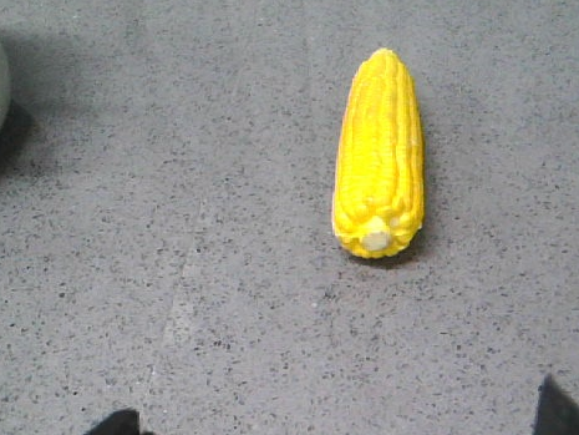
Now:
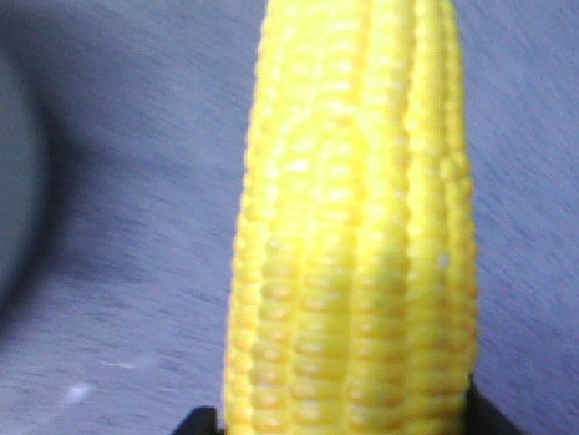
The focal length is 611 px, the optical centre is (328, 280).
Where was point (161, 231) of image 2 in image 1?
[104, 143]
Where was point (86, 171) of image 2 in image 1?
[45, 115]
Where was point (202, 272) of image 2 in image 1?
[137, 164]
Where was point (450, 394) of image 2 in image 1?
moved
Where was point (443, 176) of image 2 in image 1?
moved
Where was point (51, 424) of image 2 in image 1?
out of view
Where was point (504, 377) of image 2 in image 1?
hidden
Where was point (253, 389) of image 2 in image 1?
moved
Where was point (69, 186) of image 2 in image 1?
[29, 124]
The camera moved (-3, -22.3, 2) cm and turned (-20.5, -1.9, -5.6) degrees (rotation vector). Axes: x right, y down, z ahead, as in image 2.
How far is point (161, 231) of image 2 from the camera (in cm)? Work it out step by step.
Same point in image 1: (104, 143)
Lens distortion: small
Corrected for the turn = (104, 143) rotated by (20.5, 1.9, 5.6) degrees = (119, -141)
Shift in y = -141 − 231 = -372 px
Pixels from centre = -141 − 280 = -421 px
Depth = (focal length × move down − pixels from centre × move ahead) / shift = (611 × (-22.3) − (-421) × 2) / (-372) = (-13625.3 − (-842)) / (-372) = -12783.3 / (-372) = 34.4 cm
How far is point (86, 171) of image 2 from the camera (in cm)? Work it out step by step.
Same point in image 1: (45, 115)
Lens distortion: small
Corrected for the turn = (45, 115) rotated by (20.5, 1.9, 5.6) degrees = (49, -186)
Shift in y = -186 − 171 = -357 px
Pixels from centre = -186 − 280 = -466 px
Depth = (focal length × move down − pixels from centre × move ahead) / shift = (611 × (-22.3) − (-466) × 2) / (-357) = (-13625.3 − (-932)) / (-357) = -12693.3 / (-357) = 35.6 cm
